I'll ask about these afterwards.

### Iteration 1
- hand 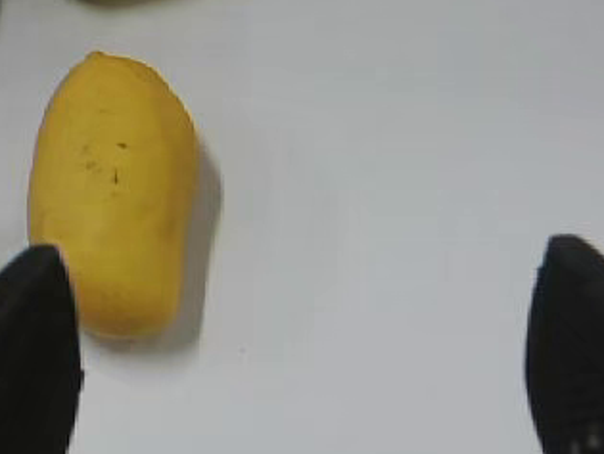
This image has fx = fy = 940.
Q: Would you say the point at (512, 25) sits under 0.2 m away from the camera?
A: No.
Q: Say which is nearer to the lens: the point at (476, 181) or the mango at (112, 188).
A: The mango at (112, 188).
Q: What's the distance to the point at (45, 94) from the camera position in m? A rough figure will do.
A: 0.43 m.

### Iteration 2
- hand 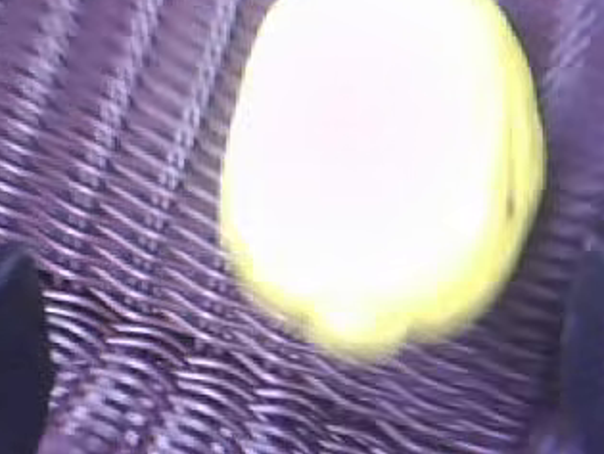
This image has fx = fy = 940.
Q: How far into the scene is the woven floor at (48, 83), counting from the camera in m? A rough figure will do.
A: 0.28 m.
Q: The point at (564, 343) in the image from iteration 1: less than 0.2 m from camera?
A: Yes.
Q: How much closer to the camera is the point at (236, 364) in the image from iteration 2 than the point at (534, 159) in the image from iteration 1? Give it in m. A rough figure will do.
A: 0.13 m.

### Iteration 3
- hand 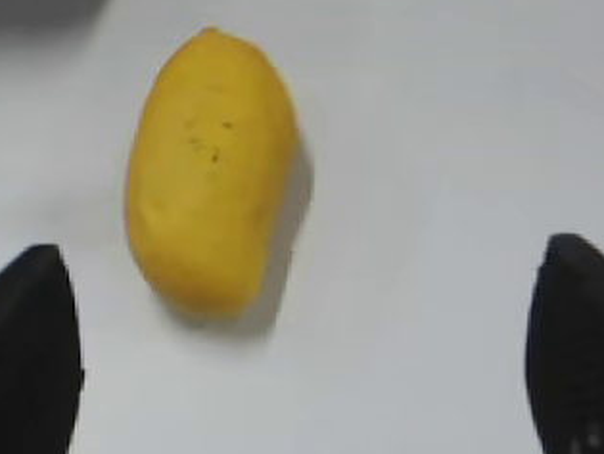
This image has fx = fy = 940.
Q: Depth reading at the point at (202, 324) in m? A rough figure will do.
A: 0.37 m.
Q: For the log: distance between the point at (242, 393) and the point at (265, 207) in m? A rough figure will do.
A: 0.07 m.
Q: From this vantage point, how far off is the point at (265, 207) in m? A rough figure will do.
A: 0.35 m.
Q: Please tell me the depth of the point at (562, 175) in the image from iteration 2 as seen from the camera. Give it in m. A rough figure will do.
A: 0.25 m.
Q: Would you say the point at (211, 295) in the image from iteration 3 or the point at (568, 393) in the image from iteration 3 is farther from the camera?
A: The point at (211, 295) in the image from iteration 3.
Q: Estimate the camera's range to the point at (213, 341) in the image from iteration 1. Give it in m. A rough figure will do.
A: 0.37 m.
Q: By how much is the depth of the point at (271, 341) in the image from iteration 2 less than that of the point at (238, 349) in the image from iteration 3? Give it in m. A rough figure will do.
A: 0.09 m.
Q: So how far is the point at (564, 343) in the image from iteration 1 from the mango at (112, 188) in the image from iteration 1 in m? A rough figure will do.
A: 0.25 m.
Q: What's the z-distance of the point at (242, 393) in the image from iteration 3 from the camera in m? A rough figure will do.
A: 0.35 m.
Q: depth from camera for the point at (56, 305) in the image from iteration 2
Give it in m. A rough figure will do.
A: 0.28 m.
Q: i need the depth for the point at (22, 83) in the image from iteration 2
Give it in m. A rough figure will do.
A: 0.28 m.
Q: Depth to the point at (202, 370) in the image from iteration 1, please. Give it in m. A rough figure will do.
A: 0.36 m.
